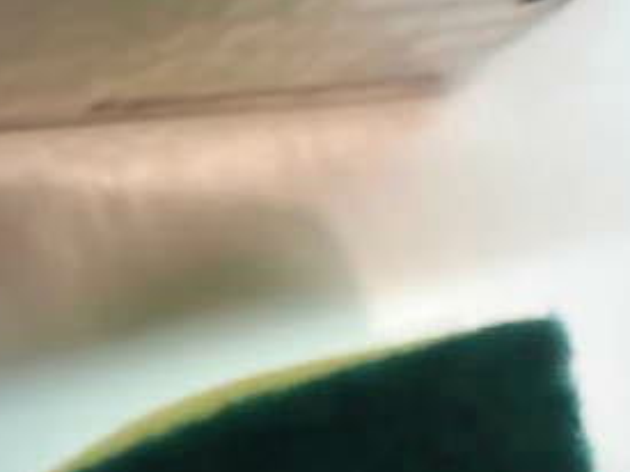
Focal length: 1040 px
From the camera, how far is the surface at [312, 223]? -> 12.5 cm
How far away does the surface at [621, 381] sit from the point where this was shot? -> 14.4 cm
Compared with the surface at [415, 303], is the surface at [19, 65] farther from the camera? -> no
